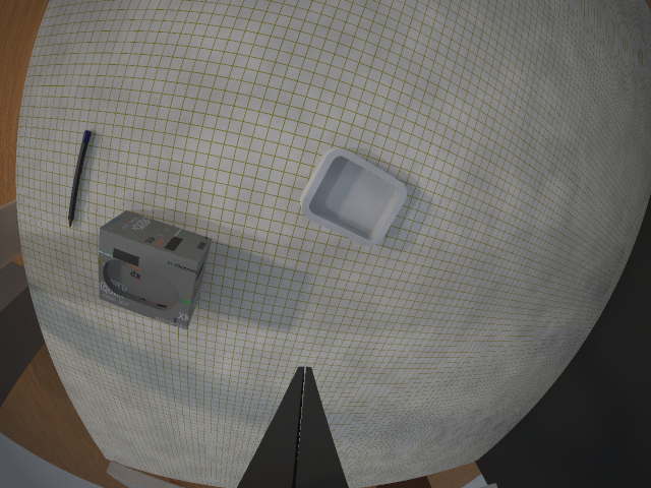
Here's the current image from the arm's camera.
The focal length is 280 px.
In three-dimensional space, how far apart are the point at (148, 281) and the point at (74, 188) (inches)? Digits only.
4.8
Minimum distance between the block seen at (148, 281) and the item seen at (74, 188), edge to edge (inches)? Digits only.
2.3
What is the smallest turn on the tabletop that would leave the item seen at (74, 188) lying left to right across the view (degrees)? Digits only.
62
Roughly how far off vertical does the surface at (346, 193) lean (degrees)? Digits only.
90
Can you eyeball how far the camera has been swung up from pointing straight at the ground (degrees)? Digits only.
25
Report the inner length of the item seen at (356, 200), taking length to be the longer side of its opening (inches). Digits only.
2.6
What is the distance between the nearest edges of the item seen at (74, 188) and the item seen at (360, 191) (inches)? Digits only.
8.0
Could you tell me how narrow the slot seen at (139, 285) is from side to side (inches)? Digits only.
1.4
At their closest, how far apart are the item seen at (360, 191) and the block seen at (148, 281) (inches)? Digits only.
3.3
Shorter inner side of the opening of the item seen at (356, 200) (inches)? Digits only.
2.0
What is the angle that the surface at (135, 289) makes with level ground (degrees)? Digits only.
1
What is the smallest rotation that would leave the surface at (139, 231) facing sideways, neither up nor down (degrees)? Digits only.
0
